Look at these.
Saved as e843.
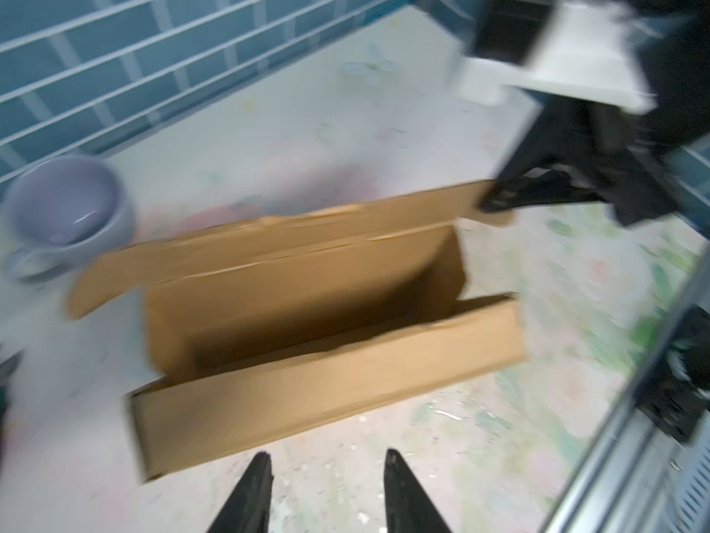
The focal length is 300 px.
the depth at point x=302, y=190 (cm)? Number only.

46.2

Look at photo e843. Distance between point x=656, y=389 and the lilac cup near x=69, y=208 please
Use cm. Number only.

78.6

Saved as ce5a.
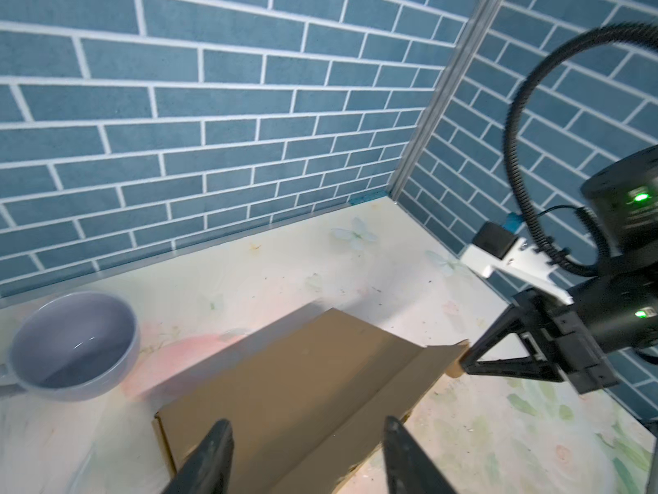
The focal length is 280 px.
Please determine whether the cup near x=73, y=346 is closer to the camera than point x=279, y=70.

Yep

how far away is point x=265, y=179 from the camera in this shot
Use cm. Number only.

55.5

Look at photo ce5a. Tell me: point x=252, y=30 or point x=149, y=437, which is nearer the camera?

point x=149, y=437

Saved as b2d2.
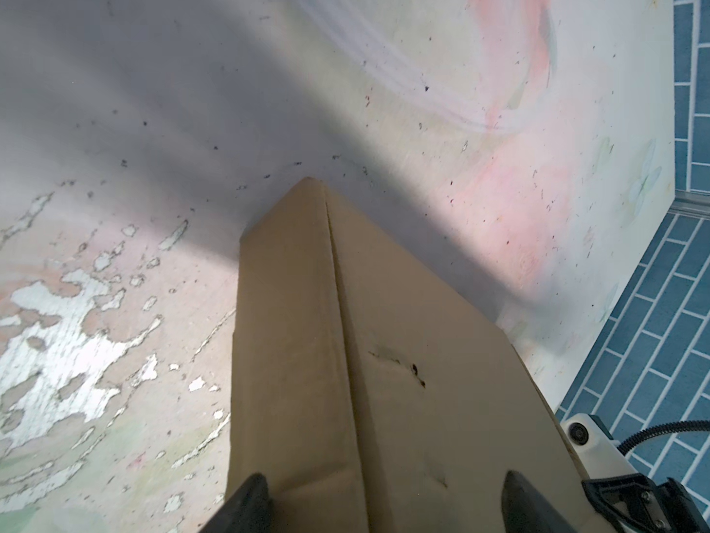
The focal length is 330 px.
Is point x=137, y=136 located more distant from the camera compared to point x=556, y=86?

Nope

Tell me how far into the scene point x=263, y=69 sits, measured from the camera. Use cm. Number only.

15.9

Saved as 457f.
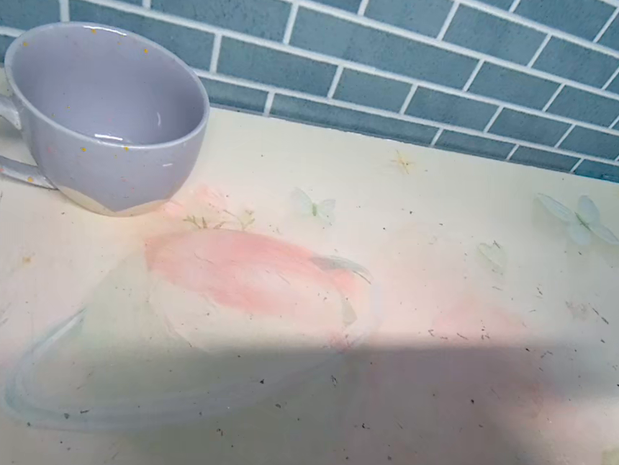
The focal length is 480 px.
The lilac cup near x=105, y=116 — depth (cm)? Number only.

39.1

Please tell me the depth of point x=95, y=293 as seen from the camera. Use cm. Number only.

32.4

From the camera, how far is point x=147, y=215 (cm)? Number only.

38.6

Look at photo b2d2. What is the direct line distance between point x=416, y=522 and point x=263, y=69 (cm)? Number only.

17.6

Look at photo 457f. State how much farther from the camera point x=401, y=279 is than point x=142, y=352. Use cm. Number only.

12.5

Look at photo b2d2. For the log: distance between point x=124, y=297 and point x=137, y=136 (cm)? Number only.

6.4

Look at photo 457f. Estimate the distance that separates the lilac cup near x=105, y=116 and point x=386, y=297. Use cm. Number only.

25.2

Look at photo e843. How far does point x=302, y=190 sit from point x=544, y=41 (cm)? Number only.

34.6

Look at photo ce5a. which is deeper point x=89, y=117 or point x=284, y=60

point x=284, y=60

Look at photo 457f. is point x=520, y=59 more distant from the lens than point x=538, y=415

Yep

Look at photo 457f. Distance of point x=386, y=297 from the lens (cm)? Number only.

41.0

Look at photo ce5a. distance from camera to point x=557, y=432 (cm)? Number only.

48.4

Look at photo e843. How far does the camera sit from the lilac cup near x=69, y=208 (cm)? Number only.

33.2

